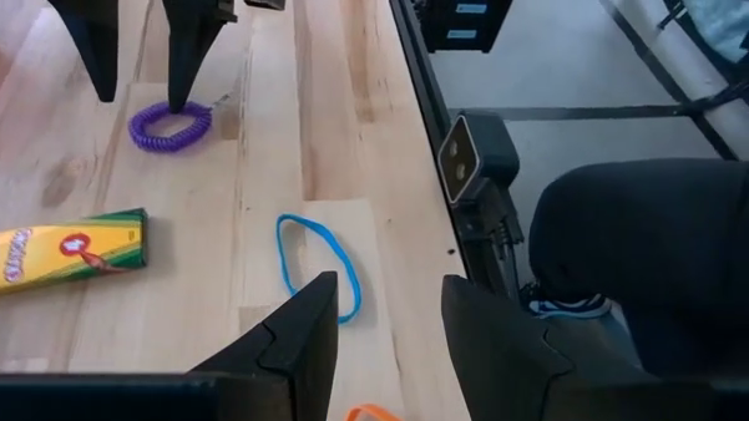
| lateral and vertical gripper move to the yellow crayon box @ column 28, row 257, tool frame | left 18.7 cm / down 3.4 cm |
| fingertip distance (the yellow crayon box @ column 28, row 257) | 21.5 cm |
